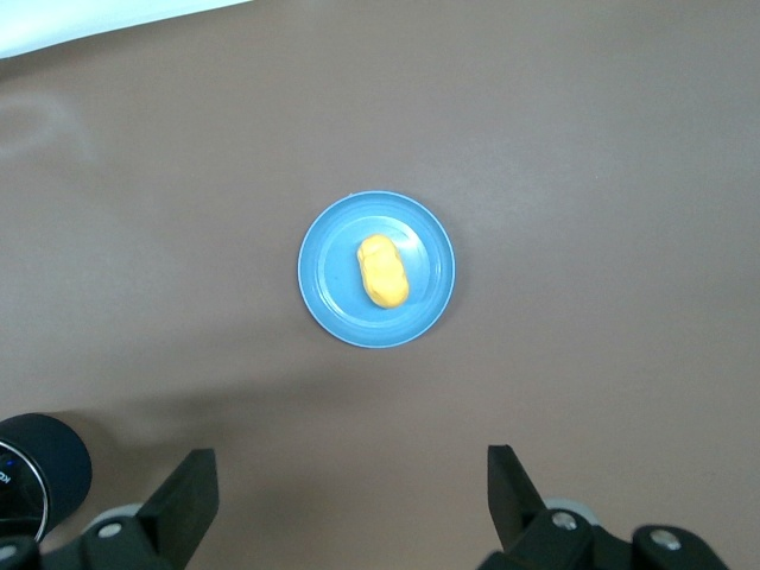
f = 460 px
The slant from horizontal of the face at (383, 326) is 16°.
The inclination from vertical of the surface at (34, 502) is 80°.
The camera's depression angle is 85°.
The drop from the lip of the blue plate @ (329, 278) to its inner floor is 13 millimetres.
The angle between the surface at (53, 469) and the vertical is 0°.
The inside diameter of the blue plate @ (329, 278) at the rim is 181 millimetres.
